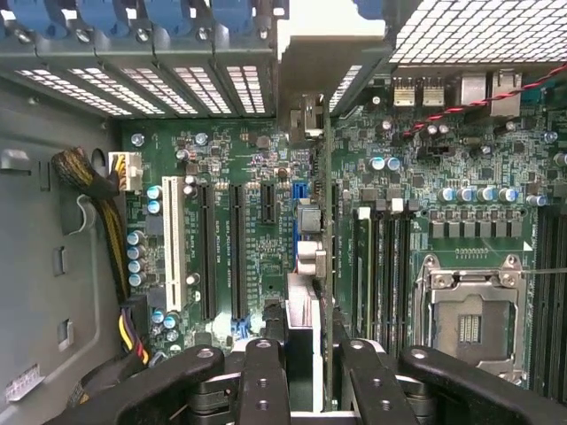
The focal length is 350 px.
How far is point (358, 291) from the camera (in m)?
0.232
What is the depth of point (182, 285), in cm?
22.2
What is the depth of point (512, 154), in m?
0.228
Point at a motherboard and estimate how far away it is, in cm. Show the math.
Pixel: (436, 204)
Edges: (128, 257), (538, 241)
Size in pixels = sqrt((538 - 128)^2 + (257 - 241)^2) = 410 px
Physical size: about 27.2 cm
Distance = focal length * physical size / size in pixels = 350 * 27.2 / 410 = 23.2 cm
